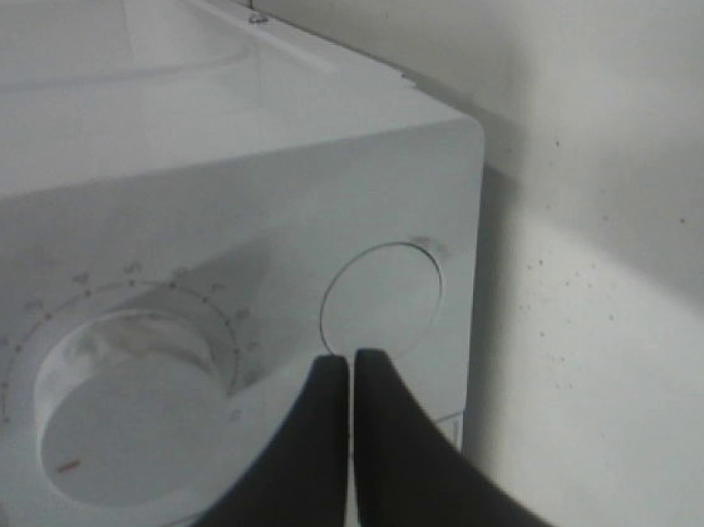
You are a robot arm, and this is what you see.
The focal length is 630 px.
Question: Is the surface at (x=345, y=131) nearer the camera than the surface at (x=392, y=501) is? Reply YES or NO.
Answer: NO

Question: Which one is more in the foreground, the surface at (x=447, y=47) or the surface at (x=8, y=517)? Reply in plain English.
Answer: Looks like the surface at (x=8, y=517).

Question: depth check: the surface at (x=58, y=397) beyond the round button at (x=382, y=303)? Reply YES or NO.
Answer: NO

Question: Which object has the greater depth, the surface at (x=117, y=356) or the surface at (x=594, y=311)? Reply in plain English.
Answer: I'd go with the surface at (x=594, y=311).

Question: How far would I have to move to get from the surface at (x=58, y=397) to the surface at (x=594, y=311) in a straight line? Give it in mm. Reply in plain English.
Answer: Approximately 112mm.

Question: Estimate the true distance between the surface at (x=447, y=47) and the surface at (x=345, y=131). Give it in mm. Reply in plain English.
Answer: ~59mm

Question: How far is the round button at (x=382, y=303) from the surface at (x=392, y=501)? Give it in mm. Reply in plain English.
Answer: 80mm or so.

